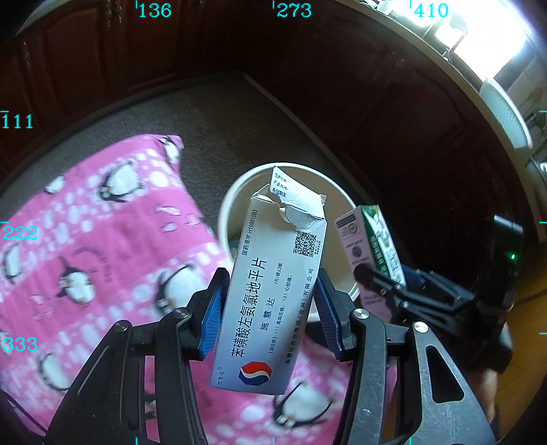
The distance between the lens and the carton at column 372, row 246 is 6.9 in.
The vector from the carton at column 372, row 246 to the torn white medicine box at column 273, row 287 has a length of 4.7 in.
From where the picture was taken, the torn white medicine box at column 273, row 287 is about 4.0 in away.
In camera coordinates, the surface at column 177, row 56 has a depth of 30.7 in.
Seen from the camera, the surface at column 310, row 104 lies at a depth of 38.0 in.
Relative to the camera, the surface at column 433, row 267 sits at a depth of 33.4 in.
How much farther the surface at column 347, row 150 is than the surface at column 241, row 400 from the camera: 32.6 in.
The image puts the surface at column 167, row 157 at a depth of 10.0 in.
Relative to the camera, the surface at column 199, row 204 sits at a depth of 30.9 in.
